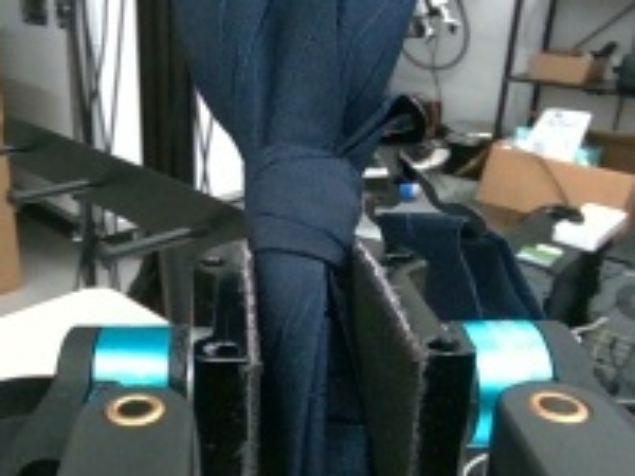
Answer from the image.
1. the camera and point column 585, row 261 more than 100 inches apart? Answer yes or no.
No
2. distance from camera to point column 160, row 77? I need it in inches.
Its depth is about 45.5 inches.
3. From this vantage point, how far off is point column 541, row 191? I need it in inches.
Approximately 99.5 inches.
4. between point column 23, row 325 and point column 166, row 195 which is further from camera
It's point column 23, row 325.
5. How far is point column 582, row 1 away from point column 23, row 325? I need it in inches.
Looks like 119.4 inches.
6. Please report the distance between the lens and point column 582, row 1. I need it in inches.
It's roughly 120.8 inches from the lens.
